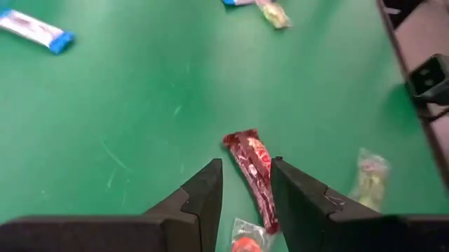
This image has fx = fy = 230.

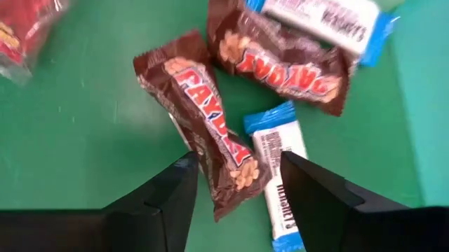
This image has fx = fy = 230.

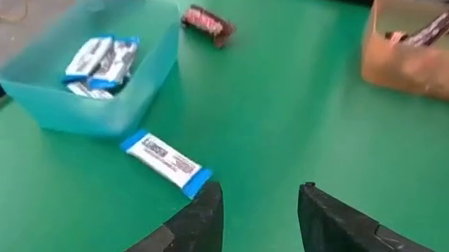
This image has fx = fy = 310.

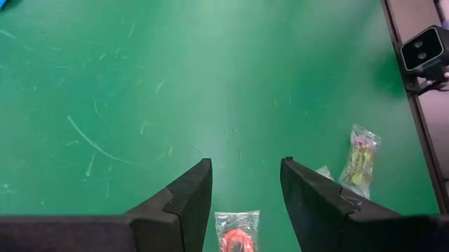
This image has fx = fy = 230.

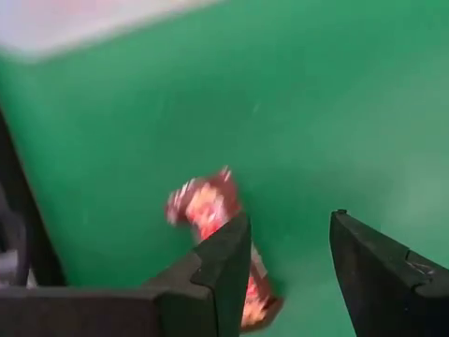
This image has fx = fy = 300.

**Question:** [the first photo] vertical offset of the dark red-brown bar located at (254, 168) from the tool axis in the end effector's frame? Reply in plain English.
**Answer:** Relative to where the jaws point in the wrist view, the dark red-brown bar located at (254, 168) is 5.1 cm down.

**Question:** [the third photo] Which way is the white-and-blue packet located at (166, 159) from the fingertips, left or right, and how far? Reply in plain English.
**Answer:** The left-right offset of the white-and-blue packet located at (166, 159) with respect to the end effector is 7.5 cm to the left.

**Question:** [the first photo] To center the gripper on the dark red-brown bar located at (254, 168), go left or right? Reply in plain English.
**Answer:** The lateral correction needed for the dark red-brown bar located at (254, 168) is to the right.

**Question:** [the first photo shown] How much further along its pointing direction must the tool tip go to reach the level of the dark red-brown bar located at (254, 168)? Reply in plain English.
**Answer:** Ignoring sideways offset, the dark red-brown bar located at (254, 168) is ahead of the fingertips along the approach axis by 8.8 cm.

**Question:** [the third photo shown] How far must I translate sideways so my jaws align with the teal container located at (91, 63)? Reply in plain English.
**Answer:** Taken left-right from the claw, the teal container located at (91, 63) is located 18.0 cm to the left.

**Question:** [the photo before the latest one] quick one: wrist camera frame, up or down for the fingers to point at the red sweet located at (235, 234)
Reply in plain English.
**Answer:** For pointing at the red sweet located at (235, 234), the required shift in the wrist image is down.

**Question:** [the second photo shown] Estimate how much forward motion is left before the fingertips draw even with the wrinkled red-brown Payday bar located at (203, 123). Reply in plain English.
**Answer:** The approach-axis offset between the TCP and the wrinkled red-brown Payday bar located at (203, 123) is 0.8 cm.

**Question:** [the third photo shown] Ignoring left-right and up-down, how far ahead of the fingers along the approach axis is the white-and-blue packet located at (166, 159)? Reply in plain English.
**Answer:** Along where the gripper points, the separation between its tips and the white-and-blue packet located at (166, 159) is 17.8 cm.

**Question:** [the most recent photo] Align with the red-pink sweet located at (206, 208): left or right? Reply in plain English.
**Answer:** With respect to the fingers, the red-pink sweet located at (206, 208) is located on the left.

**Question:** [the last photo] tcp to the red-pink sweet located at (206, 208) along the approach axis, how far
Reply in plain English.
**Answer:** Counting only the direction the gripper points, the red-pink sweet located at (206, 208) is ahead of the jaw tips by 5.5 cm.

